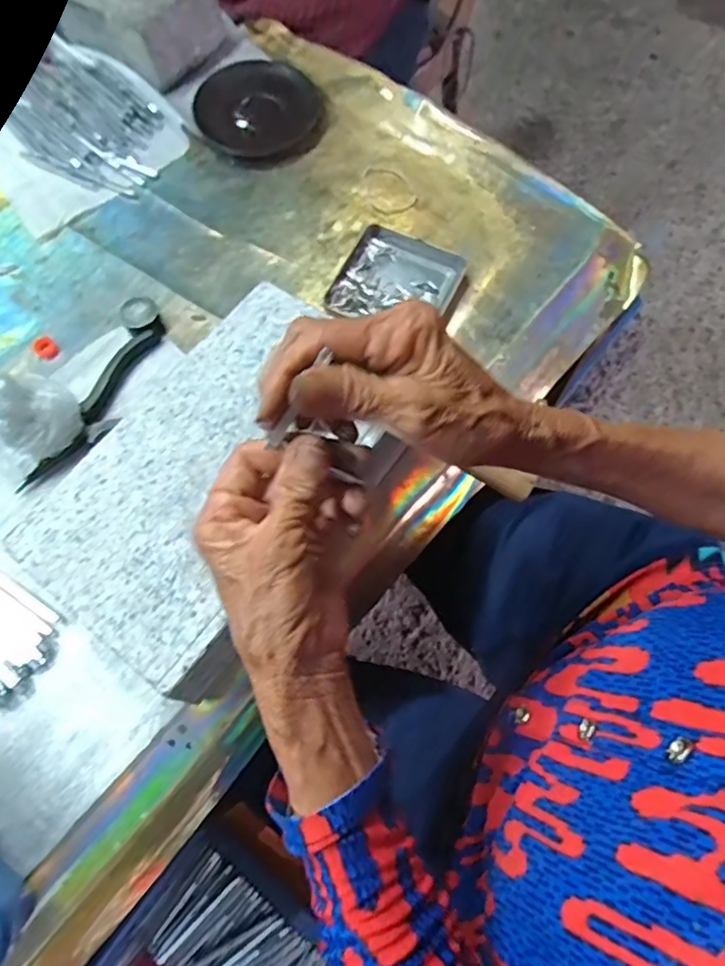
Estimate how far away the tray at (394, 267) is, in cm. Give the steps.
Opposite edges: (328, 289), (465, 288)
Actual span across the view ≈ 11.8 cm
Span in the image = sqrt((465 - 328)^2 + (289 - 288)^2) = 137 px
Focal length ≈ 600 px
Distance = focal length * actual span / span in the image = 600 * 11.8 / 137 = 51.7 cm
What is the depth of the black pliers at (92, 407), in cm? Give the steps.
Opposite edges: (143, 298), (36, 484)
Actual span across the view ≈ 16.8 cm
Span in the image = sqrt((143 - 36)^2 + (484 - 298)^2) = 215 px
Distance = focal length * actual span / span in the image = 600 * 16.8 / 215 = 46.9 cm
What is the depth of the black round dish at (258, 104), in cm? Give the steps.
Opposite edges: (192, 109), (324, 109)
Actual span across the view ≈ 13.2 cm
Span in the image = 324 - 192 = 132 px
Distance = focal length * actual span / span in the image = 600 * 13.2 / 132 = 60.0 cm
